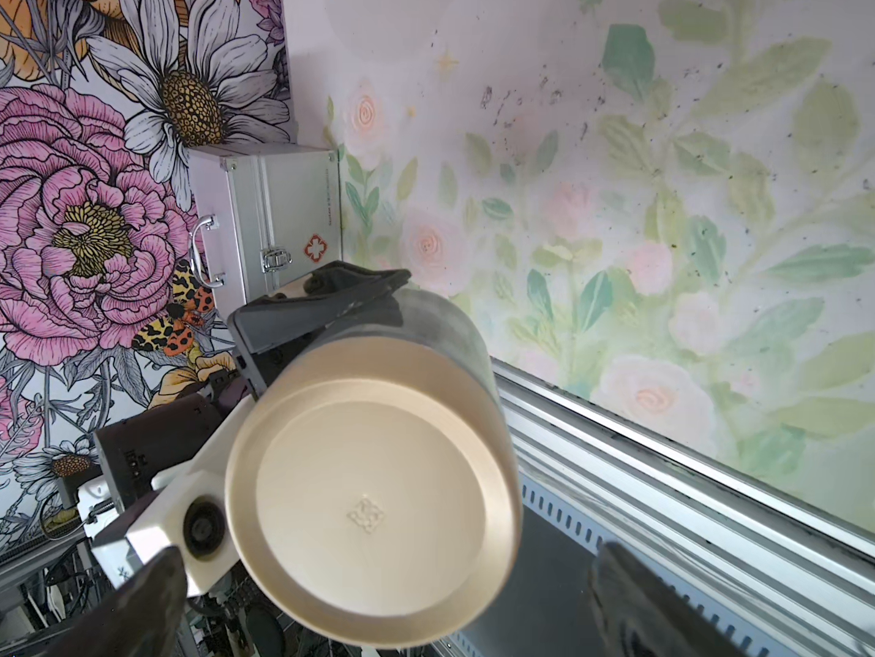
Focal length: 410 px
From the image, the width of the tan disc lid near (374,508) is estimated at 0.08 metres.
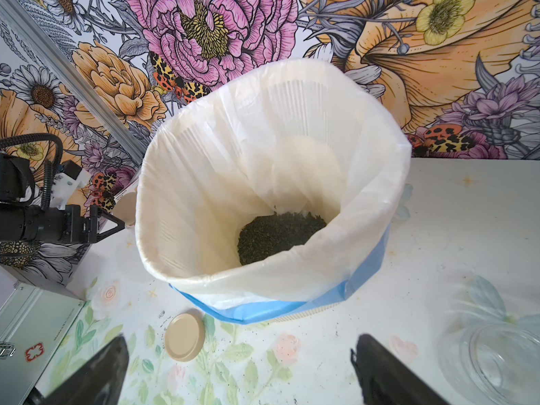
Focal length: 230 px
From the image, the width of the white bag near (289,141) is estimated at 0.24 metres.
